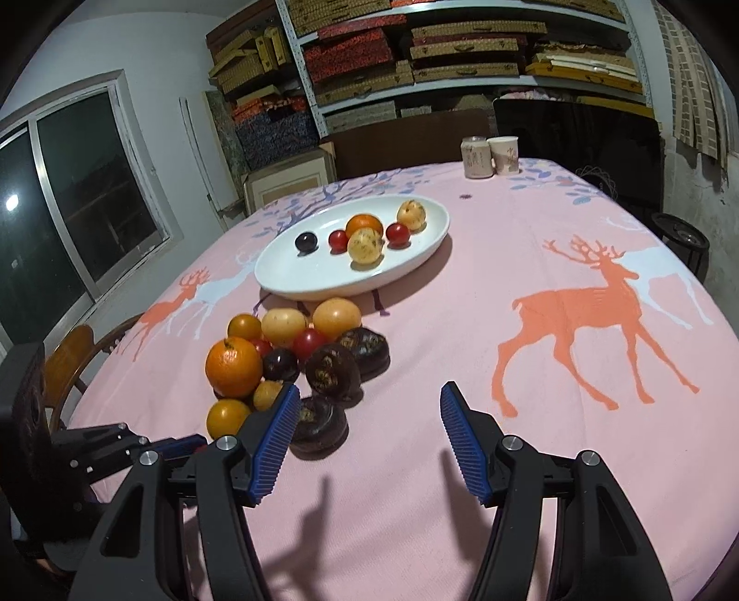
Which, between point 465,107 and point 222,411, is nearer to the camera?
point 222,411

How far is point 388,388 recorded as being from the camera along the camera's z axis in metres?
0.197

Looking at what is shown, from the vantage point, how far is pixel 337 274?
328 millimetres

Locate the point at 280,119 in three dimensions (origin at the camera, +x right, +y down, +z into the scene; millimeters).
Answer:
(-574, -1234, 1413)

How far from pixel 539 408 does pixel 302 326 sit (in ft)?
0.639

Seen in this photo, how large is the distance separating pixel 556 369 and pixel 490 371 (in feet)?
0.163

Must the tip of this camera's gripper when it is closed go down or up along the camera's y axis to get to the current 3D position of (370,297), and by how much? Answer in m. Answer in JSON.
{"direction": "up", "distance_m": 0.055}

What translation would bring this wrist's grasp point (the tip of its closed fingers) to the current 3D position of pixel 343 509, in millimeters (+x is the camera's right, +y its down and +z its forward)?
(-17, 73, 3)

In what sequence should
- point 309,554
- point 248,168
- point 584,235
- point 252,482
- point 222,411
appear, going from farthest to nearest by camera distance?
point 248,168
point 584,235
point 222,411
point 309,554
point 252,482

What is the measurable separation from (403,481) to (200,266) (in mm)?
554

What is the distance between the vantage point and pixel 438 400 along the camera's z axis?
178mm

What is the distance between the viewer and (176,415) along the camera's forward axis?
216 millimetres

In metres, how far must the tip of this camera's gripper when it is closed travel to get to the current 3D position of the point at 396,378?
0.076

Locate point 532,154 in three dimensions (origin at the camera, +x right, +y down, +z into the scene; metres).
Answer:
(0.755, -0.753, 1.022)

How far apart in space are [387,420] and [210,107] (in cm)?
200.5

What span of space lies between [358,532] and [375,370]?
12.0 centimetres

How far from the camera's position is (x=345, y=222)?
0.441 metres

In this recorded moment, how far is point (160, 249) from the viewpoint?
3.803ft

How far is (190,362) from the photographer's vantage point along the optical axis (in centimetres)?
27.5

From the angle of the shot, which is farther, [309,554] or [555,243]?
[555,243]

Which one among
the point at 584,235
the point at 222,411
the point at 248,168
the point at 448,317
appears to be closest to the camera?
the point at 222,411

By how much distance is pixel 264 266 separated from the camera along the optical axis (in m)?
0.358

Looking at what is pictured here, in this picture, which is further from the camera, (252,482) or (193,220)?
(193,220)

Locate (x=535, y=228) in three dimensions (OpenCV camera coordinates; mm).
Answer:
(215, -115, 318)

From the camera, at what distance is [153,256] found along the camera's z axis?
111.7 cm

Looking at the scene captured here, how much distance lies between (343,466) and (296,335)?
11.9cm

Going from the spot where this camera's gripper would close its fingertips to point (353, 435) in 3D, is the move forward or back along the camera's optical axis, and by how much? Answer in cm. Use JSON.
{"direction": "forward", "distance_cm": 4.4}
